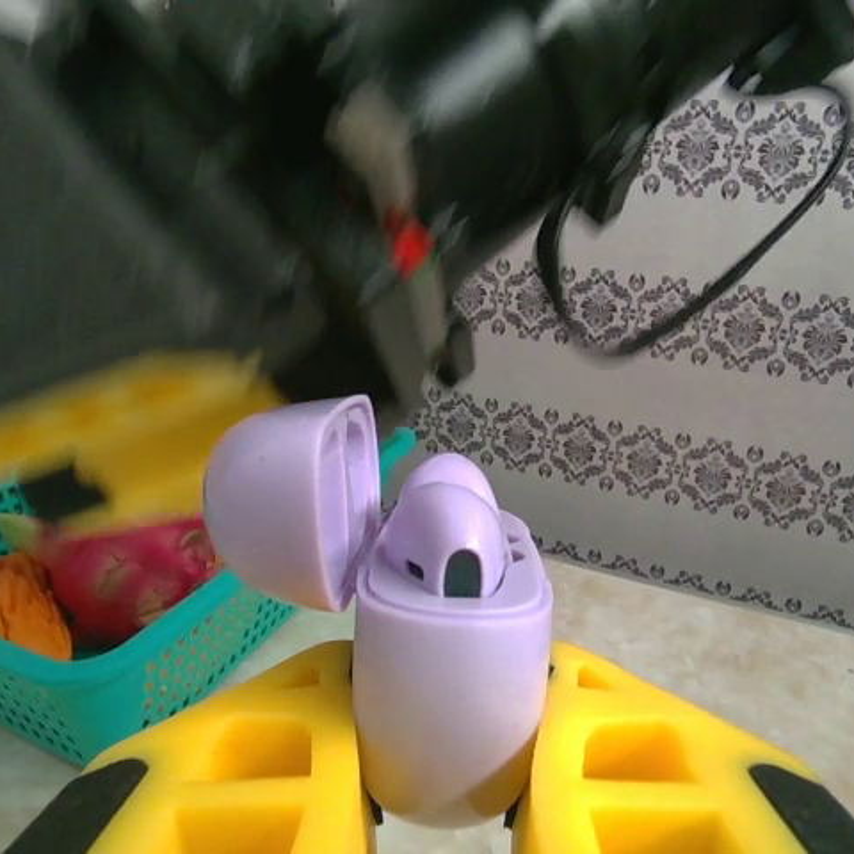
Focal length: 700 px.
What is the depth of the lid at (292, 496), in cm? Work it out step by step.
Actual span ~ 2.1 cm
Edges: (292, 406), (292, 602)
Span in the image = 602 - 406 = 196 px
Depth = focal length * actual span / span in the image = 700 * 2.1 / 196 = 7.5 cm
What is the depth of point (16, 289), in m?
0.09
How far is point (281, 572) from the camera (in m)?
0.07
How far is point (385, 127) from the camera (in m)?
0.09
